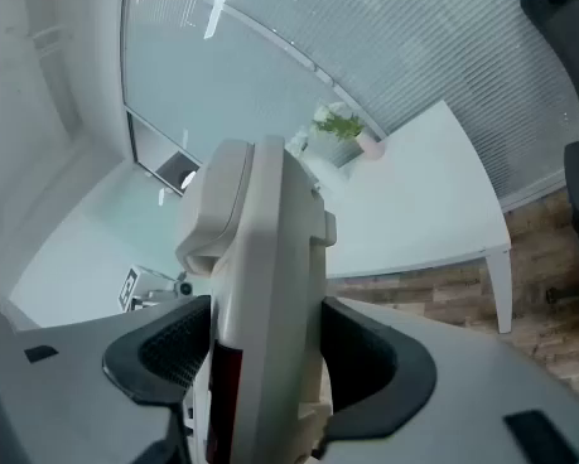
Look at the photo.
Operator: Say whether the spot at pixel (197, 86) is located less than 50 cm from the camera that shot this. True or false?
Robot: false
Operator: Say whether the spot at pixel (146, 196) is located less than 300 cm from the camera that shot this. True or false?
Robot: true
Operator: Say whether the spot at pixel (298, 115) is located less than 50 cm from the camera that shot this. True or false?
Robot: false
Operator: Say whether the spot at pixel (409, 160) is located less than 25 cm from the camera that shot this. True or false?
Robot: false
Operator: Say whether the spot at pixel (249, 138) is located less than 200 cm from the camera that shot this. True or false?
Robot: true
Operator: Say whether the spot at pixel (128, 164) is located less than 400 cm from the camera that shot this. True or false?
Robot: true
Operator: How far does the spot at pixel (298, 115) sit from the spot at pixel (128, 164)? A rough figure will do.
Robot: 219 cm
Operator: Based on this photo, what's the distance between the spot at pixel (126, 46) and the spot at pixel (146, 196)? A rough figure will do.
Robot: 158 cm
